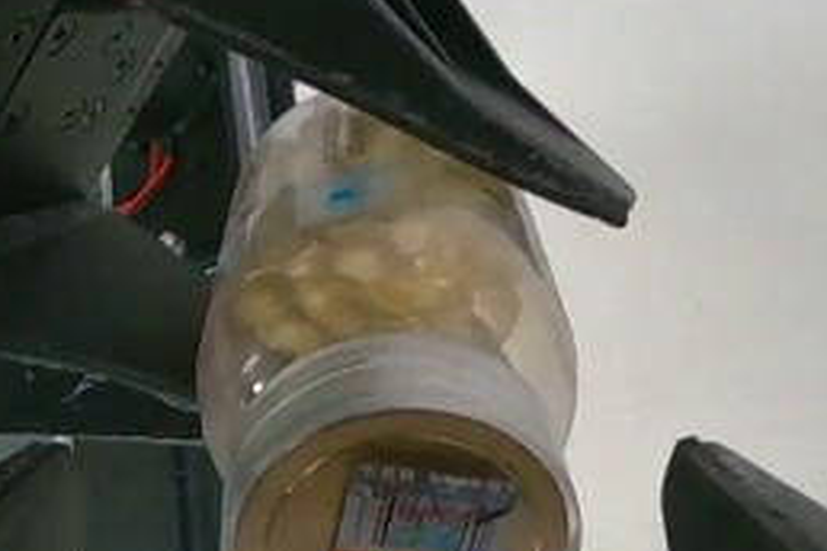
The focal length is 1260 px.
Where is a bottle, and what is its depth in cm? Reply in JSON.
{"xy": [386, 366], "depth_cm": 14.0}
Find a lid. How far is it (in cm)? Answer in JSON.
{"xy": [402, 539], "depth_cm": 14.4}
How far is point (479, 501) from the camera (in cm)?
14.2
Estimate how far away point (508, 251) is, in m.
0.167
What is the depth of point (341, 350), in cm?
14.8
